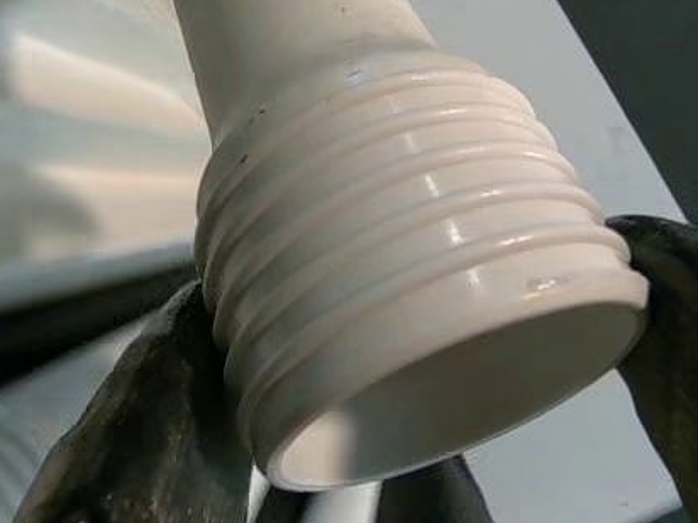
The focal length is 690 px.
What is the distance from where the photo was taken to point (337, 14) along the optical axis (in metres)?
0.083

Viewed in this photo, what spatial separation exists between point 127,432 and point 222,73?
4.5 cm

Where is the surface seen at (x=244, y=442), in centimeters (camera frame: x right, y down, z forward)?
(-1.1, 1.9, 7.4)

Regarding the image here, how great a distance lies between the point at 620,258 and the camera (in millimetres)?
74

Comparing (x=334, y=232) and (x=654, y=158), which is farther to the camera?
(x=654, y=158)

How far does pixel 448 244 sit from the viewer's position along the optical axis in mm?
62

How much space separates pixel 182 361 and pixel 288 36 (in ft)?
0.129

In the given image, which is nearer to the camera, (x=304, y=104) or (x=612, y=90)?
(x=304, y=104)

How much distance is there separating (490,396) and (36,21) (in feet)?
1.137

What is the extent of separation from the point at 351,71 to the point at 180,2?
4.6 cm

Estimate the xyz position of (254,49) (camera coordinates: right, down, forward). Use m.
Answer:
(-0.011, -0.026, 0.081)

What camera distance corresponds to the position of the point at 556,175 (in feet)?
0.228

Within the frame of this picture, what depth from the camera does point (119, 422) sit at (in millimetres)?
66

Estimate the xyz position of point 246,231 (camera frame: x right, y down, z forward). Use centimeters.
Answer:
(-1.0, -0.3, 6.8)

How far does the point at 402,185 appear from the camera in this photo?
0.211ft

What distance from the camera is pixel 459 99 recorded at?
69 mm

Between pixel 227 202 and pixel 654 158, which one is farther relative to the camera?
pixel 654 158

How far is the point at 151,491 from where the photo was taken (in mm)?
63

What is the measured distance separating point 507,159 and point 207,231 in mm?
32

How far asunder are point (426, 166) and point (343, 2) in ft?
0.108

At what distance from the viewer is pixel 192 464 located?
0.222ft
